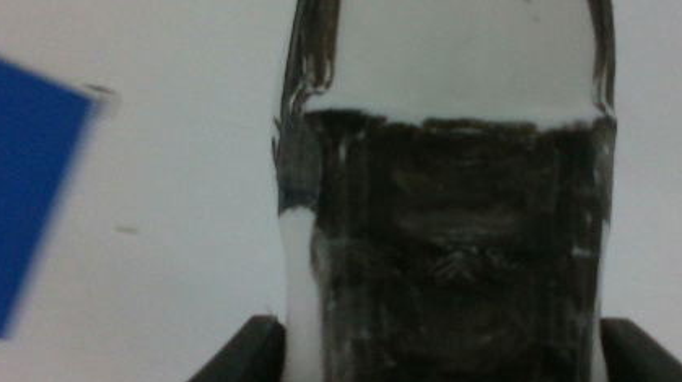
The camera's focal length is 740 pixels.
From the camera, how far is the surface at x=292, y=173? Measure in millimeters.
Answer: 109
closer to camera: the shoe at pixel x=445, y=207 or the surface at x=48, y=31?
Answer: shoe at pixel x=445, y=207
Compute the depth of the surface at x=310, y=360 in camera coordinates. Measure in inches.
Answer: 3.9
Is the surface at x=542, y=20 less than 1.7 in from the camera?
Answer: no
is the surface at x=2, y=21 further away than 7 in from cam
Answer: yes
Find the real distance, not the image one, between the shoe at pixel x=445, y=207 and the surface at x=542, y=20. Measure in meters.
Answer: 0.030
